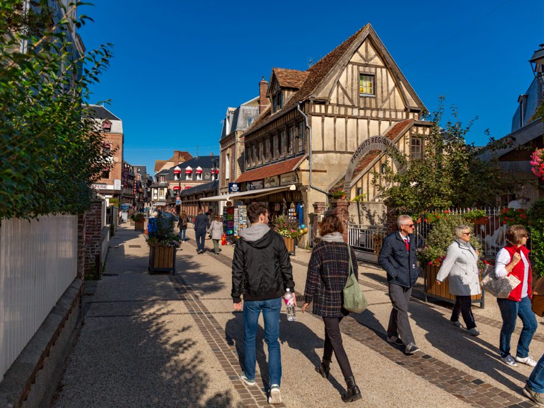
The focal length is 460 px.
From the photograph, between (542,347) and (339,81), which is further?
(339,81)

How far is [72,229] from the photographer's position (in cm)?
730

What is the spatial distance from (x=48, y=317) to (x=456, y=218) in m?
7.47

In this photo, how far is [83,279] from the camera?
8.03 m

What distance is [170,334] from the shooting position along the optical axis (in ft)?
20.5

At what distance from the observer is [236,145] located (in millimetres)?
32996

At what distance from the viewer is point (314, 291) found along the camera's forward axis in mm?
4609

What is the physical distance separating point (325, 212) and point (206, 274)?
7.09 m

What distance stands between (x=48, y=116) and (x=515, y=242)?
4.81 meters

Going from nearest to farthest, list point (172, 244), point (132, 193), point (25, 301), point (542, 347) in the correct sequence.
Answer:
1. point (25, 301)
2. point (542, 347)
3. point (172, 244)
4. point (132, 193)

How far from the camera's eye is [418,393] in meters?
4.31

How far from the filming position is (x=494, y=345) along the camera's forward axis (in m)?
5.88

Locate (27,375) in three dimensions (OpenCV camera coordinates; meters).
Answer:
(-1.78, 1.25, 3.33)

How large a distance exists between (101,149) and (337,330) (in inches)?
229

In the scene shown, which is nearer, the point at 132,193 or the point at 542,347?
the point at 542,347

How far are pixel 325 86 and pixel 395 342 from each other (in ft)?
51.3

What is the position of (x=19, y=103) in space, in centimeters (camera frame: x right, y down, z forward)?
(-154, -61, 280)

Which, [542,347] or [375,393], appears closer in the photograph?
[375,393]

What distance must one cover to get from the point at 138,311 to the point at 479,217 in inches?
284

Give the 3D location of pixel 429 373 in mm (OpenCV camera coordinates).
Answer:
(1676, 1809, 4847)

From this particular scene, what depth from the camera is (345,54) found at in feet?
65.5

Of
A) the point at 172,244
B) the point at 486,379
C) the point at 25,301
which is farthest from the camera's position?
the point at 172,244

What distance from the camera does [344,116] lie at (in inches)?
798
